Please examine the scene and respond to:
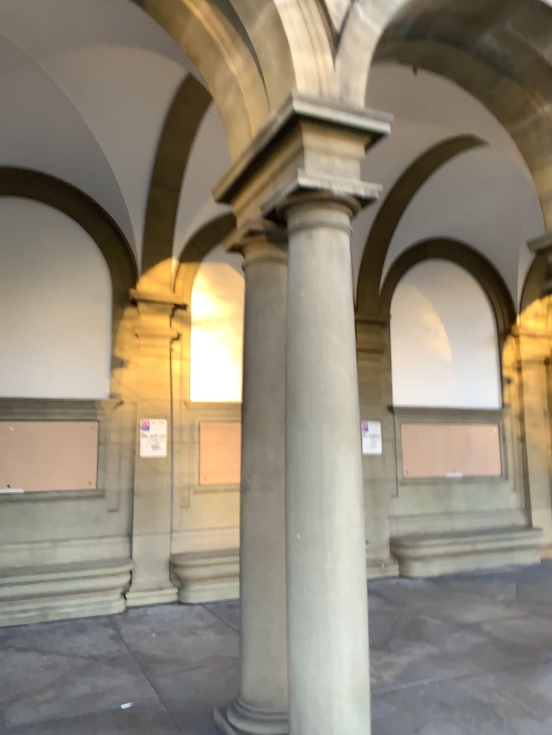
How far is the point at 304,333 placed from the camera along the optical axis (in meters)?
3.16

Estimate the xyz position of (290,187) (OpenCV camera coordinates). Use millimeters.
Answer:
(83, -927, 3254)

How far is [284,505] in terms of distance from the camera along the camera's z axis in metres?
3.34

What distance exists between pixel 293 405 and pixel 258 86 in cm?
204

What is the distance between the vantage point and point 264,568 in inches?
141

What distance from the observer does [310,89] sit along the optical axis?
335cm

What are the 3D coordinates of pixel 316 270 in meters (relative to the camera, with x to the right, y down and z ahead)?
(0.22, -0.47, 3.21)

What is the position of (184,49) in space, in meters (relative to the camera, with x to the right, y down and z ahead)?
(-0.63, -2.15, 4.19)

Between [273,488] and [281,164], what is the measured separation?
1865mm

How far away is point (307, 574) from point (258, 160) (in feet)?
7.83

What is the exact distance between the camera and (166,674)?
14.5ft

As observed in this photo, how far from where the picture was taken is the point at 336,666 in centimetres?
291

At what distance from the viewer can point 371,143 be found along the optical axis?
3.38m

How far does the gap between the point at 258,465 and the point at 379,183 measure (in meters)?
1.78

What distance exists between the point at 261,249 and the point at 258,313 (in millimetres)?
405

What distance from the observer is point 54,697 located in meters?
4.08

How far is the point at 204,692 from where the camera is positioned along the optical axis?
13.7 ft

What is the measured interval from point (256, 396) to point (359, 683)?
165 cm
